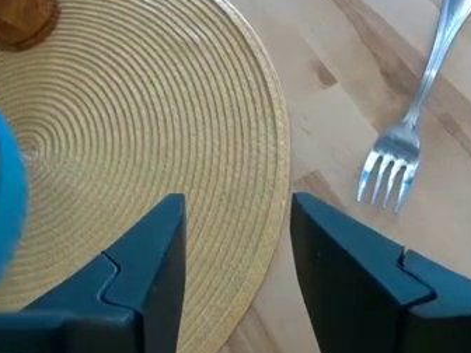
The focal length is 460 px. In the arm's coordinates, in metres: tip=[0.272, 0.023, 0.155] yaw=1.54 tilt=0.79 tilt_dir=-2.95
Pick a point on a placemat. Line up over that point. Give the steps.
Placemat: at (164, 115)
Going straight down, the gripper lands at: (290, 287)
Offset right in the picture ≈ -0.077 m
Offset up in the picture ≈ 0.113 m
Picture right, in the arm's axes = (cos(yaw), sin(yaw)) = (cos(1.54), sin(1.54)) = (0.031, 1.000)
Picture up, in the arm's axes = (-sin(yaw), cos(yaw)) = (-1.000, 0.031)
Move = offset right * picture right + offset up * picture up = -0.077 * (0.031, 1.000) + 0.113 * (-1.000, 0.031) = (-0.115, -0.073) m
New position = tip + move = (0.272, 0.023) + (-0.115, -0.073) = (0.157, -0.050) m
Distance to move = sqrt((-0.115)^2 + (-0.073)^2) = 0.136 m
Lined up before moving (within 0.02 m)? 0.136 >= 0.02, so no
